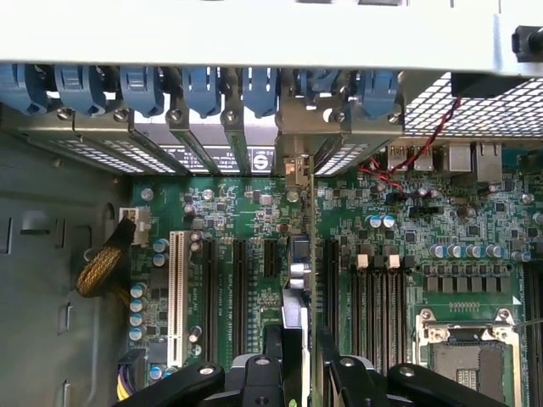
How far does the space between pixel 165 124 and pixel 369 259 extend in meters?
0.158

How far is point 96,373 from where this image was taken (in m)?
0.194

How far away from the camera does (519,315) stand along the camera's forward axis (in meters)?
0.233

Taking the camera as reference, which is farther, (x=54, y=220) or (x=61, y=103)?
(x=54, y=220)

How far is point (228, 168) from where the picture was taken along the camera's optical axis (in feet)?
0.692

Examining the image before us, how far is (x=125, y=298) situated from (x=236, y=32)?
0.195 meters

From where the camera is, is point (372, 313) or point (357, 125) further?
point (372, 313)

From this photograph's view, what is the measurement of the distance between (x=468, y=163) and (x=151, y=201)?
0.693 ft

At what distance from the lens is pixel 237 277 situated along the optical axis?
0.746ft

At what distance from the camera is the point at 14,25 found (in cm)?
8.0

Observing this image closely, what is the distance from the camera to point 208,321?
0.738ft

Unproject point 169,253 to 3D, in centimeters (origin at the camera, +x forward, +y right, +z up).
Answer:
(22.7, -6.9, -3.1)

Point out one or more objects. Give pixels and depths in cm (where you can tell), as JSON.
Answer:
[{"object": "gpu", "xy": [297, 283]}, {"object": "silver processor socket", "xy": [467, 343], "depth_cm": 22.9}]

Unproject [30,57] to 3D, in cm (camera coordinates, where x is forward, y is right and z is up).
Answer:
(8.0, -5.8, 3.6)

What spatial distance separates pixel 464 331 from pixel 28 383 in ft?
0.832

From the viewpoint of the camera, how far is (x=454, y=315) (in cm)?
23.1

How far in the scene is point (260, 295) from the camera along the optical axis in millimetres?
229
